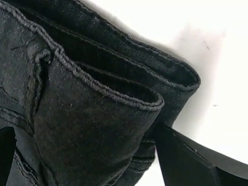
Operator: Distance between end-effector fingertips and the folded waistband located at (x=99, y=104)? Roughly is fine.
Robot: 0.05 m
